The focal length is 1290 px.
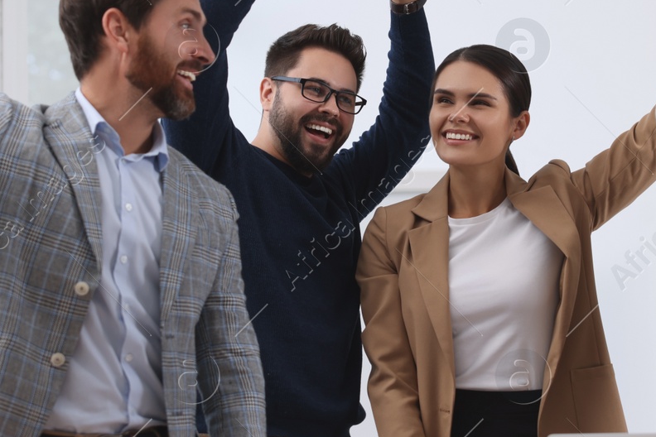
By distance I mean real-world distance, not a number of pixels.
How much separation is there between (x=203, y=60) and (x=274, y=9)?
105 inches

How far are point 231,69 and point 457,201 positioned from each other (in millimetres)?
2333

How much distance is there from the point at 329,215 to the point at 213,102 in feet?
1.15

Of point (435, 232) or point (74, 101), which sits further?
point (435, 232)

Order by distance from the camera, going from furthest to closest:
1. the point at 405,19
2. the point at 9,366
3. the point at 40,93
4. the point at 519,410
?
the point at 40,93 > the point at 405,19 > the point at 519,410 > the point at 9,366

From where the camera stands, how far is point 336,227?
2.62 m

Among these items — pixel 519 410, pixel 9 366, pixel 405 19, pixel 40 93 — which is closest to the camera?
pixel 9 366

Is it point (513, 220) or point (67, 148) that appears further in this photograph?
point (513, 220)

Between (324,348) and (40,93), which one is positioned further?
(40,93)

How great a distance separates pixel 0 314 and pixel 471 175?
1.13 meters

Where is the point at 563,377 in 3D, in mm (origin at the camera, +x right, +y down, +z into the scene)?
(435, 294, 2373)

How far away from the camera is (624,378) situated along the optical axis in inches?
141

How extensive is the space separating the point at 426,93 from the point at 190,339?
112 cm

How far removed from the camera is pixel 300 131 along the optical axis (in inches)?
105

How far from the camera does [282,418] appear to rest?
2427mm

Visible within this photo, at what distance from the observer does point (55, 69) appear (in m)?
4.62

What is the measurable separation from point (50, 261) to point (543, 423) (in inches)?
38.7

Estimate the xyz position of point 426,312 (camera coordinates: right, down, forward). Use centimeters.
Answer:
(19, 18, 241)

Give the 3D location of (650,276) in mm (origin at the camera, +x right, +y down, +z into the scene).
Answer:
(890, 161, 3538)

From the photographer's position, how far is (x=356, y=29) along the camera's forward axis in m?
4.35

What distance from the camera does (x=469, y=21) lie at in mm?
4042

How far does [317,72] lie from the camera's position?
2.71 metres

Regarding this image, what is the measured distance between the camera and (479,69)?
102 inches
